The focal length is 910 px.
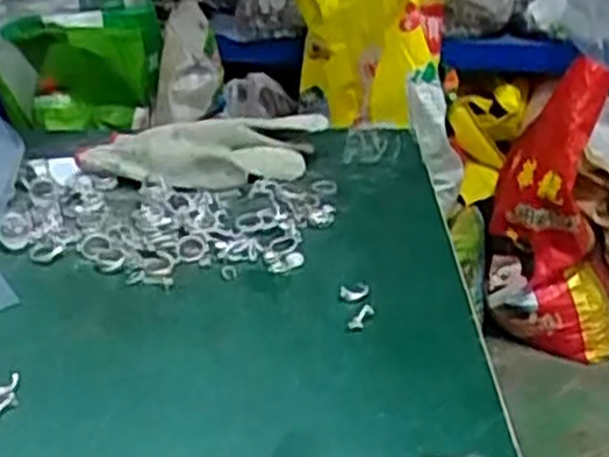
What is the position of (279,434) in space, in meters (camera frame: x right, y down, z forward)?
(-0.013, 0.106, 0.466)

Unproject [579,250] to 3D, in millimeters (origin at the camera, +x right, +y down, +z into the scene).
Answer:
(541, 44, 1779)

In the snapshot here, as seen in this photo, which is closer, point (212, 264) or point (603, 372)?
point (212, 264)

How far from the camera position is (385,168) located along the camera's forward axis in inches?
30.65

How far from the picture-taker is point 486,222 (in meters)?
1.874

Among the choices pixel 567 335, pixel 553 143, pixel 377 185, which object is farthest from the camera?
pixel 567 335

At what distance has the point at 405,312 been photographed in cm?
56.9

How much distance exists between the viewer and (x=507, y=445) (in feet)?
1.489

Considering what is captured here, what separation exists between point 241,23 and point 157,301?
54.82 inches

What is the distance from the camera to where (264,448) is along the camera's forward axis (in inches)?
17.95

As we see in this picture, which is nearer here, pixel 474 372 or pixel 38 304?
pixel 474 372

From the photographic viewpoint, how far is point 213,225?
67.2 centimetres

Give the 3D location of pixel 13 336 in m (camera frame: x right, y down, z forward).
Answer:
(-0.175, 0.065, 0.547)

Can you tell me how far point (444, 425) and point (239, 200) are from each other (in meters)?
0.301

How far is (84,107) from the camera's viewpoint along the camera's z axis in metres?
1.769

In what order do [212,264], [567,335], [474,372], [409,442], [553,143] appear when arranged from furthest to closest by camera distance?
[567,335] → [553,143] → [212,264] → [474,372] → [409,442]

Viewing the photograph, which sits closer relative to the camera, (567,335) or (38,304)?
(38,304)

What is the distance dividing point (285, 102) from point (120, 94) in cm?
38.6

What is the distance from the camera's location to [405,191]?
72.8 cm

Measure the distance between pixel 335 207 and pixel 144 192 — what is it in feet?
0.494

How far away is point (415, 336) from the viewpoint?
0.548 metres

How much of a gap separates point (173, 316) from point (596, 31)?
4.685 feet

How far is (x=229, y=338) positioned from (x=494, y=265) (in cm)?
137.8
